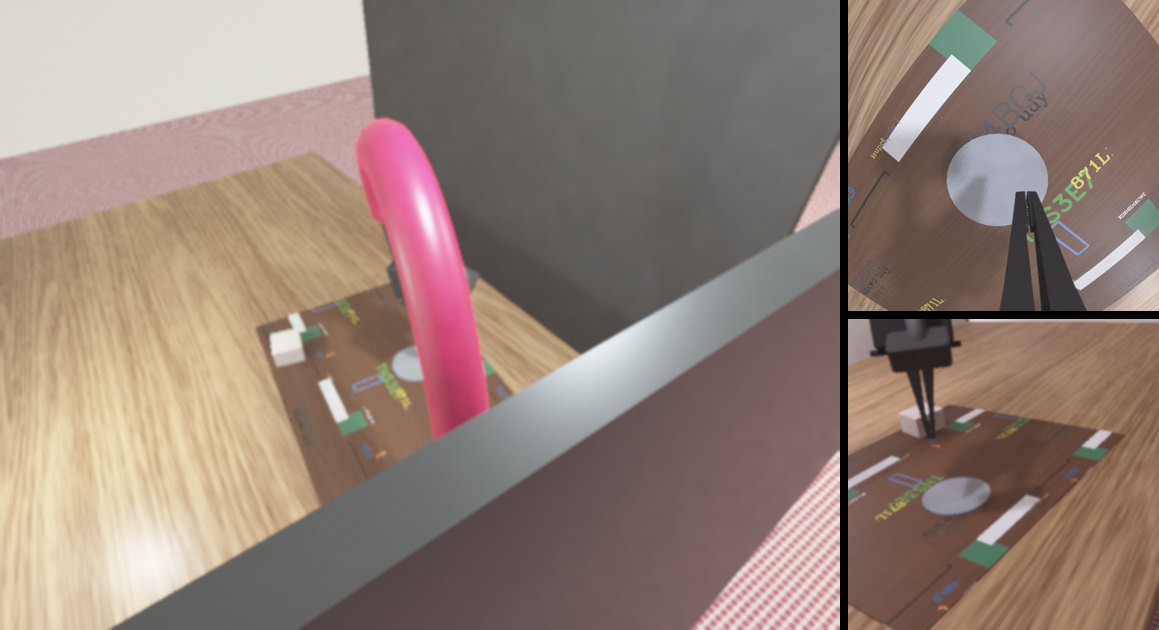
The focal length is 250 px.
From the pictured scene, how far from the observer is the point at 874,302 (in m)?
0.270

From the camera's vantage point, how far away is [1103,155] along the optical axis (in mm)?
207

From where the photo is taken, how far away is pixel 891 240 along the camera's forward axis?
0.764 ft

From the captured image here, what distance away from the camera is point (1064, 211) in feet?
0.733

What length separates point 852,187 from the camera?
0.213 m

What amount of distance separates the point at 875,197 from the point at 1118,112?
238 millimetres

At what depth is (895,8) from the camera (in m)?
0.165

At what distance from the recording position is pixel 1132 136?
20.2 centimetres

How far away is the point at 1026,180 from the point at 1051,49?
0.358 ft

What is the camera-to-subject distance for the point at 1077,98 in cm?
19.1

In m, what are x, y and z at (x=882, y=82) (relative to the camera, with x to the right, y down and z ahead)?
(-0.102, -0.062, 0.185)

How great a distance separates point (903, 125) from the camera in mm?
195

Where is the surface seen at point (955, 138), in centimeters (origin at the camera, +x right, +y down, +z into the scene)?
(-3.9, -1.4, 19.9)

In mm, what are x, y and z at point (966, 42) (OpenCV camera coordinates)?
(-29, -87, 175)
